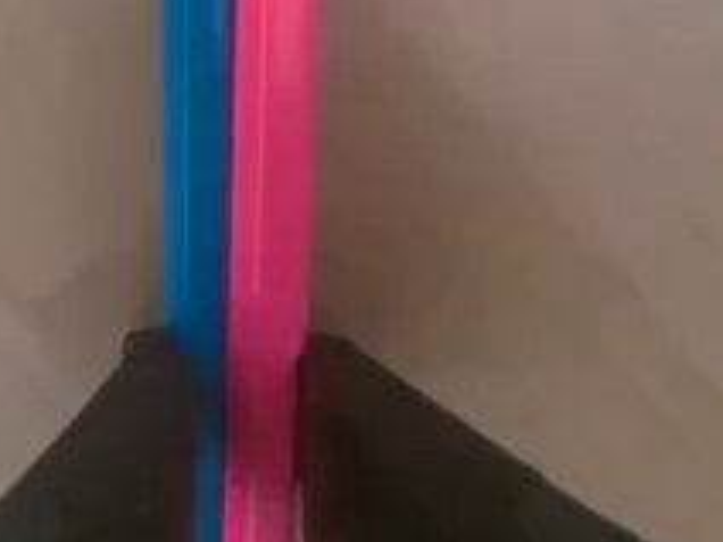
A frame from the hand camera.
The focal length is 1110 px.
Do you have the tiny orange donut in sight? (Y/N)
N
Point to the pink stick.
column 264, row 328
